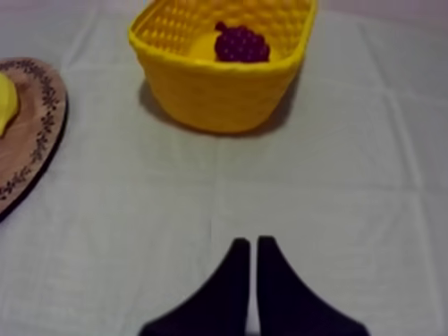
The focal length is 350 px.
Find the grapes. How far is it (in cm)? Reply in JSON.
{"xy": [242, 43], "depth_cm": 41.0}
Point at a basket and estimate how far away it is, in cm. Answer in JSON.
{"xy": [216, 94], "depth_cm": 31.3}
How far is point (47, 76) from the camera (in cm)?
38.7
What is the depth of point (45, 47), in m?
0.447
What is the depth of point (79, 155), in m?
0.345
